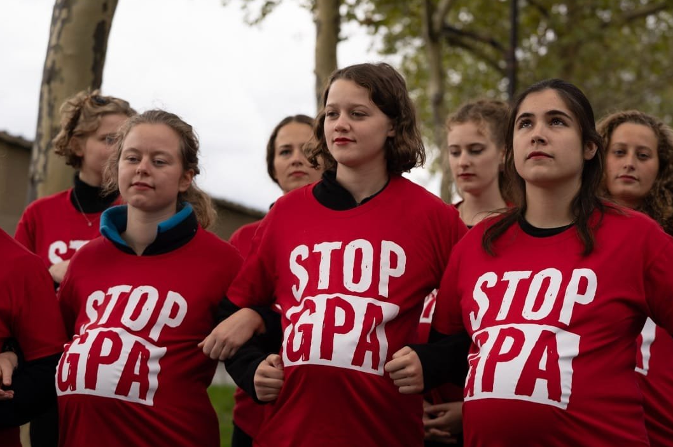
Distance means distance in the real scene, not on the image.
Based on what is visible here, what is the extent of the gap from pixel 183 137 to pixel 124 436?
1.57 meters

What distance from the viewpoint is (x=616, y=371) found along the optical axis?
19.0 ft

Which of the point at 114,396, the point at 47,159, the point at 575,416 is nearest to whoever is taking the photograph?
the point at 575,416

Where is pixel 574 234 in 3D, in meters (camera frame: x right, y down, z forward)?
(0.84, 0.04, 6.13)

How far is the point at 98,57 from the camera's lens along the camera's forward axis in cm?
1156

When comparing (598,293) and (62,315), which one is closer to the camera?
(598,293)

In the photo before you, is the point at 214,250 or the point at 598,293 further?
the point at 214,250

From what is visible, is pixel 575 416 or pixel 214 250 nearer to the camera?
pixel 575 416

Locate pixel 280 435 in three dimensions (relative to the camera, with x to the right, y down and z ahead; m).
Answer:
(-0.21, 0.79, 6.45)

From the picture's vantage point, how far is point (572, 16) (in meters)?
36.2

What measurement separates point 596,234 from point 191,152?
255 centimetres

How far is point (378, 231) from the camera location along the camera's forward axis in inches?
262

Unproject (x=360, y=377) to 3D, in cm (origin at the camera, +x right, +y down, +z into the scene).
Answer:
(9, 55, 627)

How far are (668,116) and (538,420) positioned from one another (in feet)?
112

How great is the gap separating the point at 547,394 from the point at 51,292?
7.86 feet

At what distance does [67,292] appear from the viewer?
7.55m

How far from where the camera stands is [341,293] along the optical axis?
21.1ft

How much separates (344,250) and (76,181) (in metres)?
3.21

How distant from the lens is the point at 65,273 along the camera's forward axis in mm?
7723

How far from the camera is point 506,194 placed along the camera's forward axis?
7.59 m

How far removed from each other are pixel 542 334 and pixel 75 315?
2.50 meters

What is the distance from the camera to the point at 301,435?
6.31 m

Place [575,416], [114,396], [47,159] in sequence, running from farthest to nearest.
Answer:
1. [47,159]
2. [114,396]
3. [575,416]
